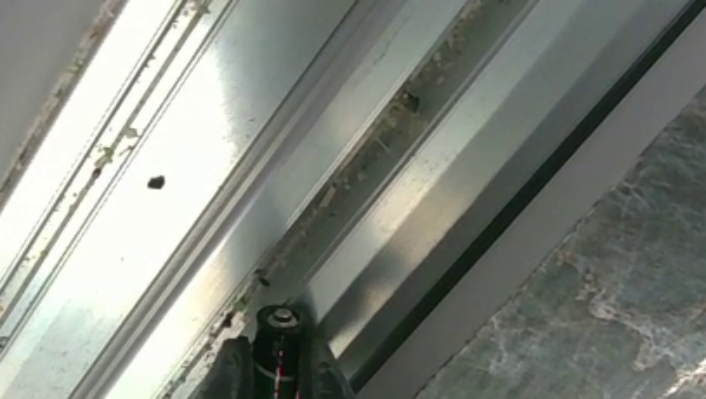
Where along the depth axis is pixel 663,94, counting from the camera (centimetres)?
12.0
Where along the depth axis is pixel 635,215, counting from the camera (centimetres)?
12.3
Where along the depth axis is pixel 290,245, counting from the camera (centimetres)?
14.1
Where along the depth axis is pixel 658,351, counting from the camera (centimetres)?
13.2
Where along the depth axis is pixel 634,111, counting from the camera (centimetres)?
12.2
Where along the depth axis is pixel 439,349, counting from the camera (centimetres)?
13.2
